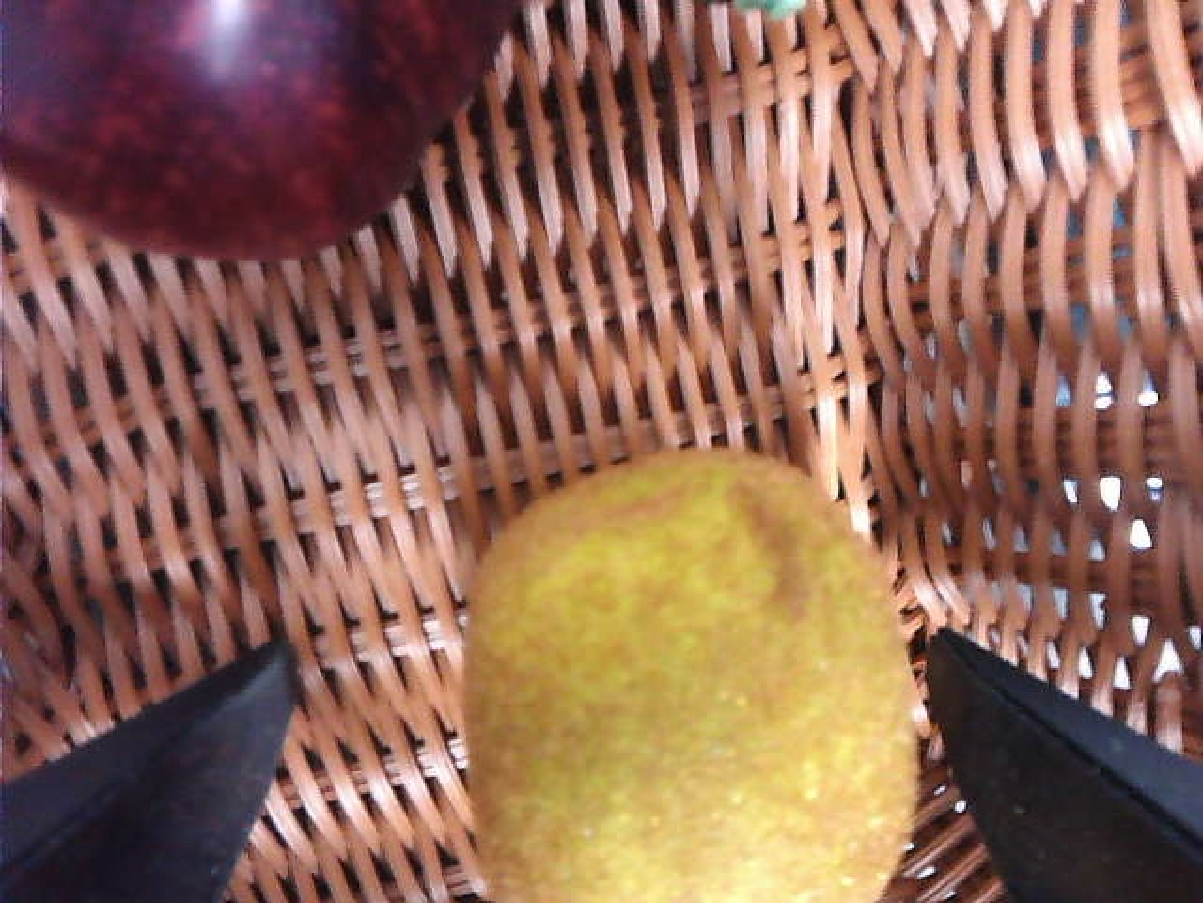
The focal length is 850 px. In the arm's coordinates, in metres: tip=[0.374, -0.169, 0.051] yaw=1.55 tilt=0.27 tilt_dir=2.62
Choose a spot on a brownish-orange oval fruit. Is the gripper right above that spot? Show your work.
Brownish-orange oval fruit: pixel (690, 683)
Where the gripper would land: (622, 657)
Error right in the picture ≈ 0.003 m
Error up in the picture ≈ 0.008 m (as if seen from straight overhead; perspective puts the point's pixel below the landing spot)
Picture right, in the arm's axes = (cos(yaw), sin(yaw)) = (cos(1.55), sin(1.55)) = (0.021, 1.000)
Picture up, in the arm's axes = (-sin(yaw), cos(yaw)) = (-1.000, 0.021)
Move = error right · picture right + error up · picture up = 0.003 · (0.021, 1.000) + 0.008 · (-1.000, 0.021) = (-0.008, 0.003) m
Goal = tip + move = (0.374, -0.169) + (-0.008, 0.003) = (0.366, -0.166) m
Distance to move = √((-0.008)² + 0.003²) = 0.009 m
Lined up (within 0.02 m)? 0.009 < 0.02, so yes
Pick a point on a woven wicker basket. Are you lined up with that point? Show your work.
Woven wicker basket: pixel (752, 303)
Where the gripper would land: (622, 657)
Error right in the picture ≈ 0.023 m
Error up in the picture ≈ 0.050 m
Picture right, in the arm's axes = (cos(yaw), sin(yaw)) = (cos(1.55), sin(1.55)) = (0.021, 1.000)
Picture up, in the arm's axes = (-sin(yaw), cos(yaw)) = (-1.000, 0.021)
Move = error right · picture right + error up · picture up = 0.023 · (0.021, 1.000) + 0.050 · (-1.000, 0.021) = (-0.050, 0.024) m
Goal = tip + move = (0.374, -0.169) + (-0.050, 0.024) = (0.324, -0.145) m
Distance to move = √((-0.050)² + 0.024²) = 0.055 m
Lined up (within 0.02 m)? 0.055 ≥ 0.02, so no
